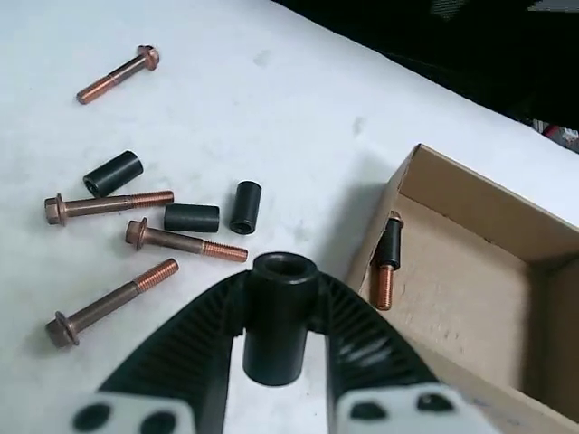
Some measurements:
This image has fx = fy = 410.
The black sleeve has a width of 18 mm.
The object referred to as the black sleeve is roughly 44 mm long.
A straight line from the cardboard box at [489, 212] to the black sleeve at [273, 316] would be 243 mm long.
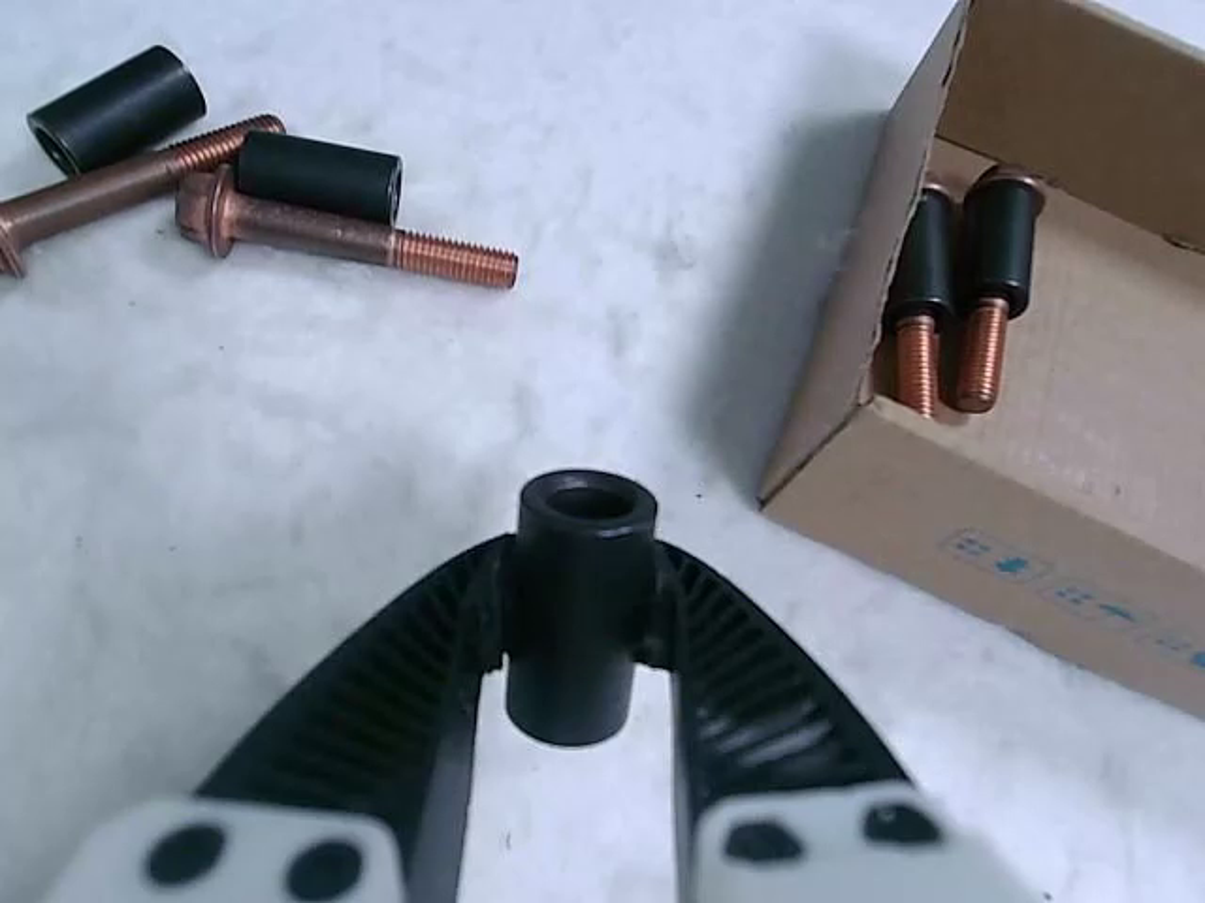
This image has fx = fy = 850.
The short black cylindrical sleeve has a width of 19 mm.
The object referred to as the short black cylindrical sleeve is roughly 41 mm long.
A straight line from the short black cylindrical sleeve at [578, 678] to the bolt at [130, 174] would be 150 mm long.
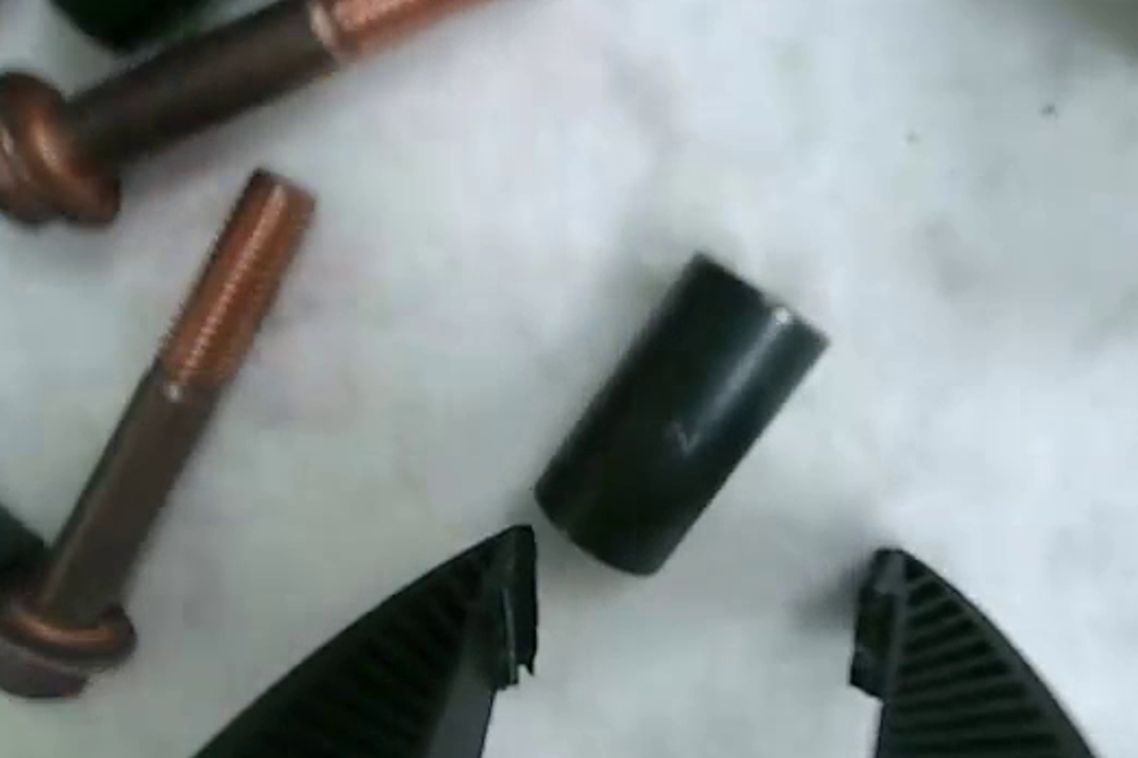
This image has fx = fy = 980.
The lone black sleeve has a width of 19 mm.
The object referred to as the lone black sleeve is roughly 38 mm long.
